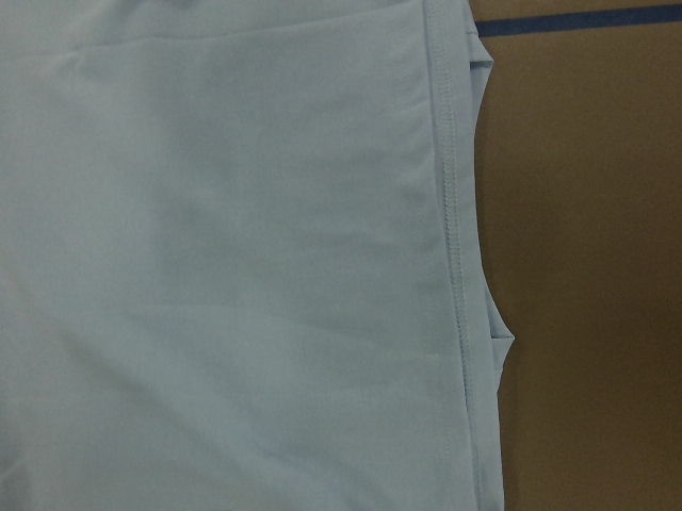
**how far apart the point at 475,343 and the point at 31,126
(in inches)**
12.7 in

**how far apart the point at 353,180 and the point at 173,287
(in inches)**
5.2 in

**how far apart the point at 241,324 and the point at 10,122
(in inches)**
8.4 in

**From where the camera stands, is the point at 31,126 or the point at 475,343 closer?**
the point at 475,343

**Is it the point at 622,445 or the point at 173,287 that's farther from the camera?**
the point at 173,287

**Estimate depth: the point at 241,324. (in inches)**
11.9 in

